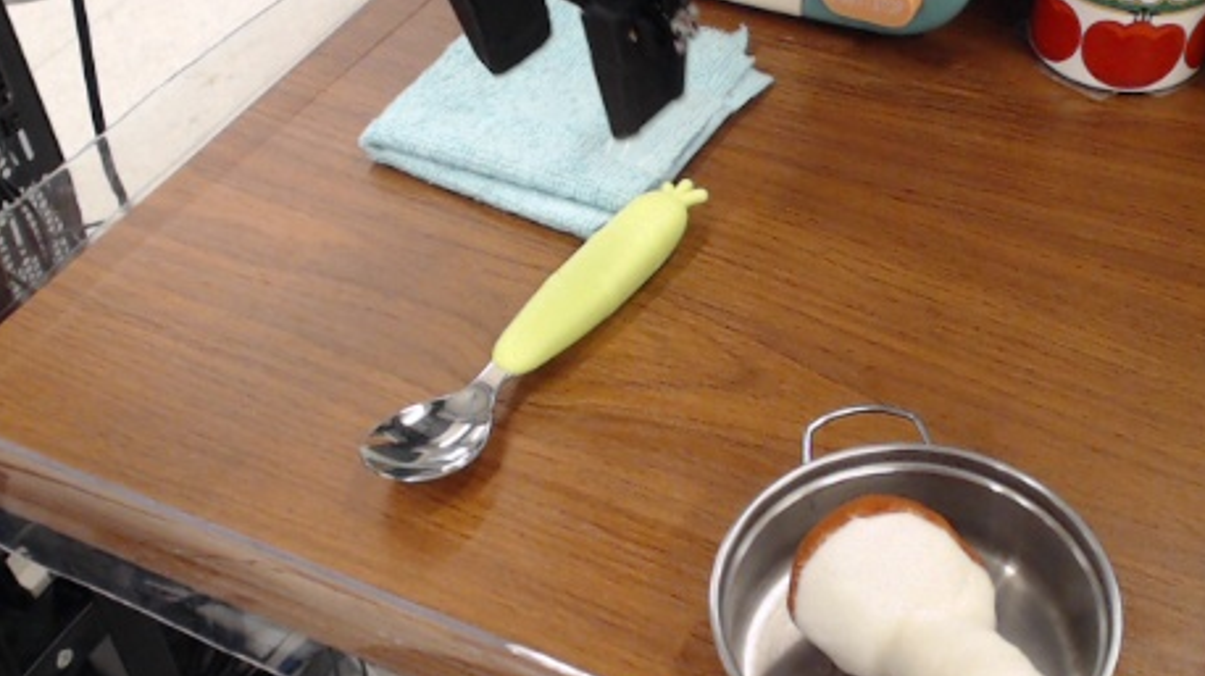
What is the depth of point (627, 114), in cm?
46.5
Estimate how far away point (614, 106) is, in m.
0.467
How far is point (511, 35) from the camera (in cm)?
50.0
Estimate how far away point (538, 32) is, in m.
0.509
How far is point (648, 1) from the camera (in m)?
0.438
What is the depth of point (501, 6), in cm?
49.1
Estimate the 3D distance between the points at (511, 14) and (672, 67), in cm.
5.9
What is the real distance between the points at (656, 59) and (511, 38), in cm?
5.9
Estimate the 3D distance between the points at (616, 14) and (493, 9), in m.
0.071
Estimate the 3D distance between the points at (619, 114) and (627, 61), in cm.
2.7
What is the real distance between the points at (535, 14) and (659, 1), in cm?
8.4
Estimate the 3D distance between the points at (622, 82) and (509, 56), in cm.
6.7
